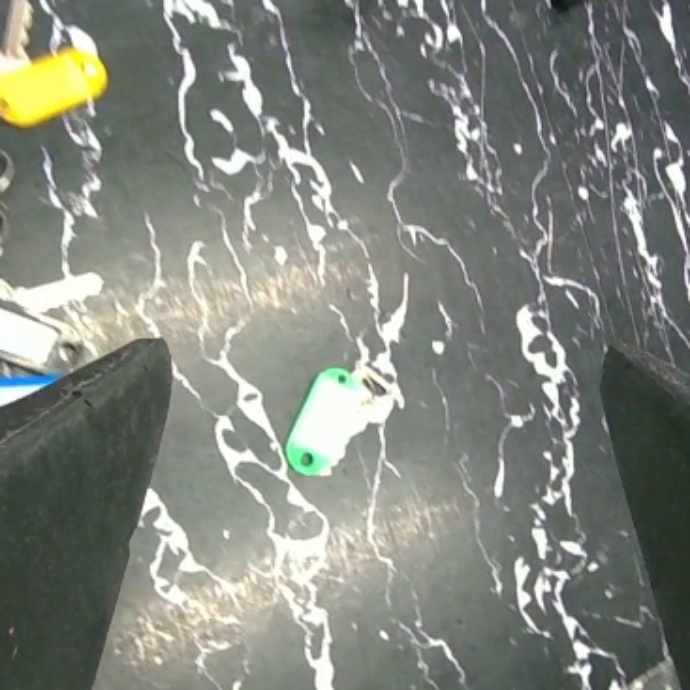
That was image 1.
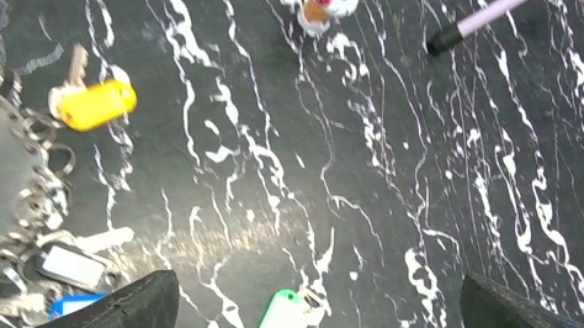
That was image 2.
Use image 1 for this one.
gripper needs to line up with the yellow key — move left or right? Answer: left
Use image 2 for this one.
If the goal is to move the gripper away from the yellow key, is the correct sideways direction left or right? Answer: right
